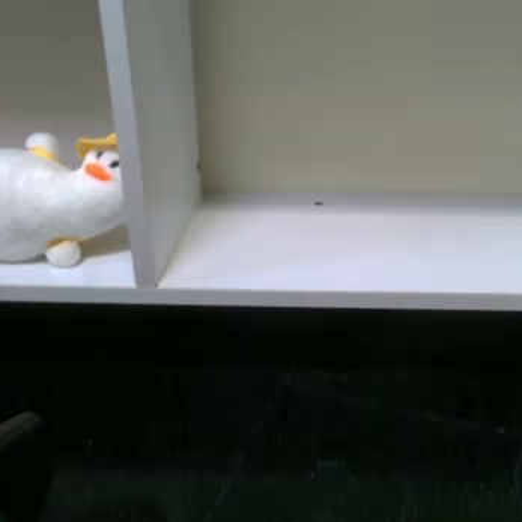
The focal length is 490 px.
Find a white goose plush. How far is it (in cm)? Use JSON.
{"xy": [41, 205], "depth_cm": 31.9}
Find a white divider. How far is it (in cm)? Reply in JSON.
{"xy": [145, 23], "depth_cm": 29.6}
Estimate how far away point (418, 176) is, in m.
0.47
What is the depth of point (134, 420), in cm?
33.8
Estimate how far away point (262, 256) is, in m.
0.36
